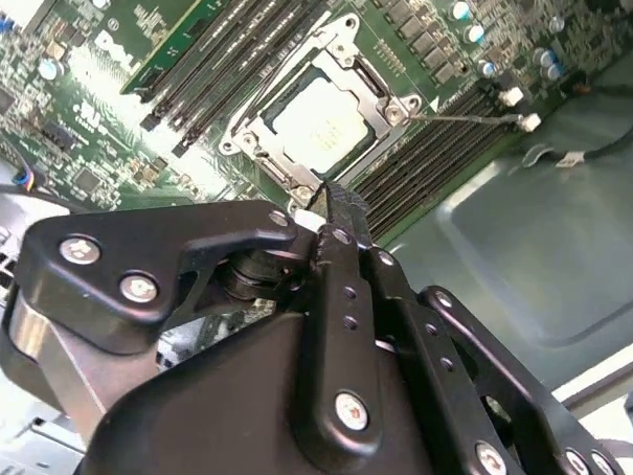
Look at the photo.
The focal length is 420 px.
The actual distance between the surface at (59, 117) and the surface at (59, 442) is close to 182 mm.
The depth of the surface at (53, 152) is 231 mm.
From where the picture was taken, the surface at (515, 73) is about 233 mm away.
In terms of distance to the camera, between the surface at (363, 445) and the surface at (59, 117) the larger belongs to the surface at (59, 117).
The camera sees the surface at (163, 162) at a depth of 239 mm.
